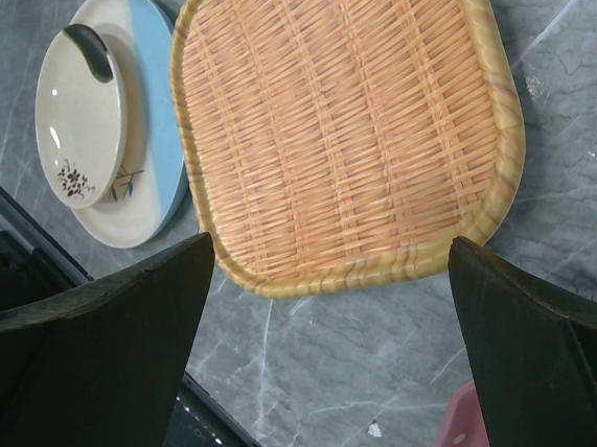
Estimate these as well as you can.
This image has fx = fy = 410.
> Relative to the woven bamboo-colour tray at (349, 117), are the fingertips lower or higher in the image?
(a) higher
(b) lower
(b) lower
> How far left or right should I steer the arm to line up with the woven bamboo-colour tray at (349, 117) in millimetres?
8 mm to the right
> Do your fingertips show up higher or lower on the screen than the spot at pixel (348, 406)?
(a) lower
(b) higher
(b) higher
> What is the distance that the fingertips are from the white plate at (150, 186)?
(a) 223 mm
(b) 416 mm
(a) 223 mm
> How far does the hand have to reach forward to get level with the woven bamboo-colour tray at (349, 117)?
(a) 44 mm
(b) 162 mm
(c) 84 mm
(c) 84 mm
